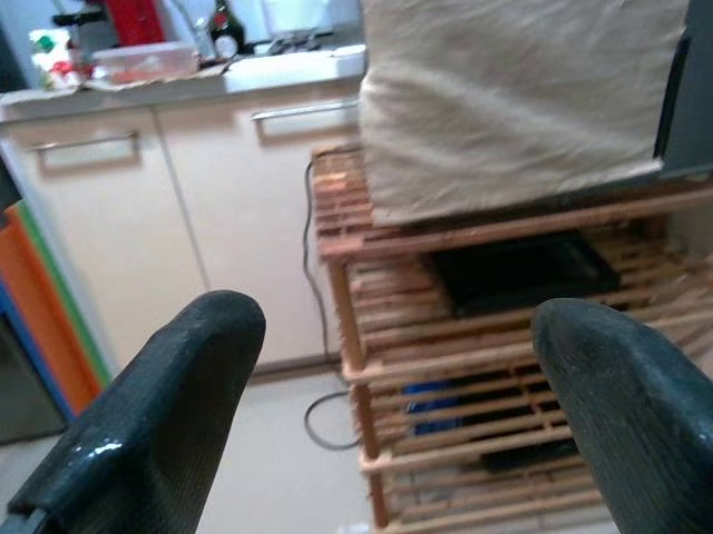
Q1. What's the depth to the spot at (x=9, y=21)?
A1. 1101 mm

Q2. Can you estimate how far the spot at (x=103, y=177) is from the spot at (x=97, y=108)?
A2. 139 mm

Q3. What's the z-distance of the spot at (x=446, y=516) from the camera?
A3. 847 mm

